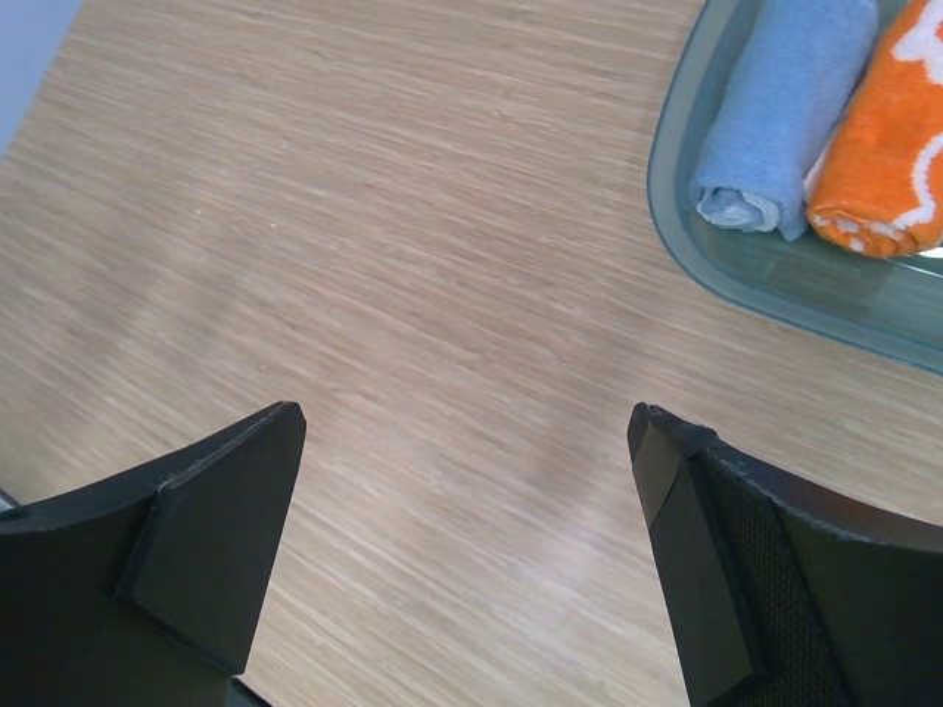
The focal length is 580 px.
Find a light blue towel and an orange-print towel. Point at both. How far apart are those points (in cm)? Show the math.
Light blue towel: at (800, 65), depth ≈ 30.6 cm
Orange-print towel: at (875, 205), depth ≈ 28.2 cm
Difference in the image plane ≈ 8.4 cm
Depth difference = 30.6 - 28.2 = 2.4 cm
Straight-line distance = √(difference in the image plane² + depth difference²) = √(8.4² + 2.4²) = 8.7 cm
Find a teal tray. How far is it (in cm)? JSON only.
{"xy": [878, 305], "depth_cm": 32.6}
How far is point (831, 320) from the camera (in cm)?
33.4
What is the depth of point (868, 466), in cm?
31.7
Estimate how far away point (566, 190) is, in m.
0.403
